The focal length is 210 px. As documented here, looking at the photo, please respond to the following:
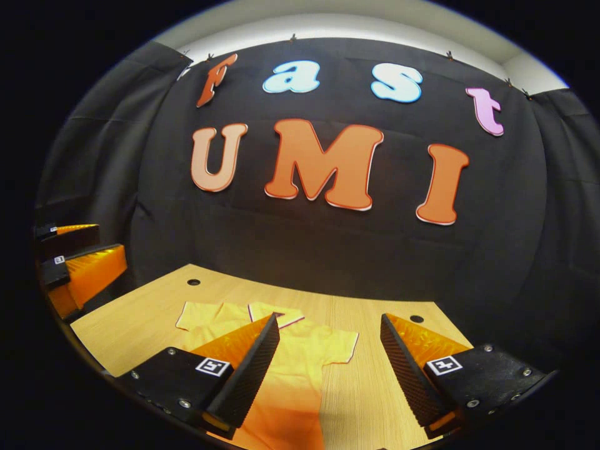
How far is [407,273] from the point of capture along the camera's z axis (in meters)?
0.616

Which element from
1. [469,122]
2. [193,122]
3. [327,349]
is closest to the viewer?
[327,349]

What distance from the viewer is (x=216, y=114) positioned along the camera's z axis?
2.115 ft

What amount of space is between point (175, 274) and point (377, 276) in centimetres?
79.2

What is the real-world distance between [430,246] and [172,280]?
0.957 m

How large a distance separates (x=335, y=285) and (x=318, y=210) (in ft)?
1.027

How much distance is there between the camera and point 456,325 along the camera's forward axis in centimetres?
58.0

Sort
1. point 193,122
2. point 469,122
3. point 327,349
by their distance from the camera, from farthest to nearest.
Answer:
point 193,122 > point 469,122 > point 327,349

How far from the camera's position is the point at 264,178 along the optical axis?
656mm

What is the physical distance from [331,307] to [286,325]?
195 mm

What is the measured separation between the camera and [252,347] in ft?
0.315

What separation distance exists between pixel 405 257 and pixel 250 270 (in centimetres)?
57.9

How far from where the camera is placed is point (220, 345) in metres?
0.095

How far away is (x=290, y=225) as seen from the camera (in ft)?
2.204

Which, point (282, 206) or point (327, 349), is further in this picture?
point (282, 206)

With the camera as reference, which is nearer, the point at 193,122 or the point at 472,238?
the point at 472,238

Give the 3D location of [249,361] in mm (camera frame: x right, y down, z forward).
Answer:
(-30, 81, 80)

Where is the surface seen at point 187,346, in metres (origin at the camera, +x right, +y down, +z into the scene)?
(-0.269, 0.303, 0.319)

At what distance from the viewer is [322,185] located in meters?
0.614

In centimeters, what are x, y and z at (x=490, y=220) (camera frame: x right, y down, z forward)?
(69.5, -2.5, 49.0)

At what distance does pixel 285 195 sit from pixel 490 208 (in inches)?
29.76

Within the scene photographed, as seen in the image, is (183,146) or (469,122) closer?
(469,122)

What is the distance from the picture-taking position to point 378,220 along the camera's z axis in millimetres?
600
